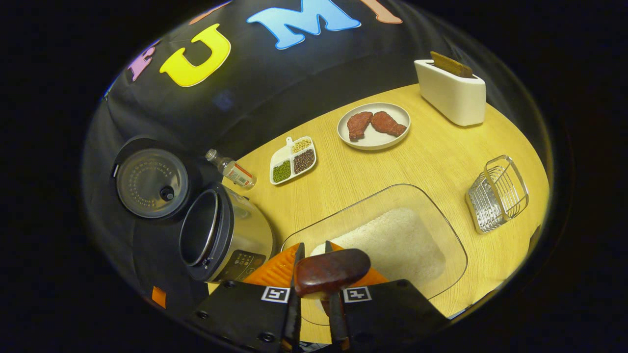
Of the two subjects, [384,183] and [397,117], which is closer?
[384,183]

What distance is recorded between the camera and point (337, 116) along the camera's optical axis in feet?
1.67

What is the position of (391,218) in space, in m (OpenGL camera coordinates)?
(0.128, -0.074, -0.238)

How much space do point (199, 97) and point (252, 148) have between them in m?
0.39

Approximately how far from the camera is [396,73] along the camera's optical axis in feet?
1.50

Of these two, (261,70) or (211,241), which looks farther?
(261,70)

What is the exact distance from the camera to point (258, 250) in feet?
0.79

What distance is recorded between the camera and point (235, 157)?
70.9 centimetres

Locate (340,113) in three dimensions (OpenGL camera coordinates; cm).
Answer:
(8.8, 26.8, -51.2)

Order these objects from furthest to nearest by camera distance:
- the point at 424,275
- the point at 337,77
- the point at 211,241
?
1. the point at 337,77
2. the point at 211,241
3. the point at 424,275

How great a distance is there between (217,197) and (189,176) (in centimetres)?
14.7

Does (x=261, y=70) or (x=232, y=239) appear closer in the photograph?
(x=232, y=239)

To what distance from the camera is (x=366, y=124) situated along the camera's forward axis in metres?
0.39

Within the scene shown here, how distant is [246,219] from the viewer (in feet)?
0.84

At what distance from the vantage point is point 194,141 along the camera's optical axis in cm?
58.2

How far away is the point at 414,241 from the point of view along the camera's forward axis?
0.580ft

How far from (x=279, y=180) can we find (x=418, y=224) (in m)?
0.37

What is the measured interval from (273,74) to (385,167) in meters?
0.53

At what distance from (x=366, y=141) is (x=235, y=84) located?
532 millimetres

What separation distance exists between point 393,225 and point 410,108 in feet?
1.31

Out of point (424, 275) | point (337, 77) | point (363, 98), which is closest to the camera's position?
point (424, 275)

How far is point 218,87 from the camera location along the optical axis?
1.372 feet

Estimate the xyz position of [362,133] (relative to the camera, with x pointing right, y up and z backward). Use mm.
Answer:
(122, 137, -380)
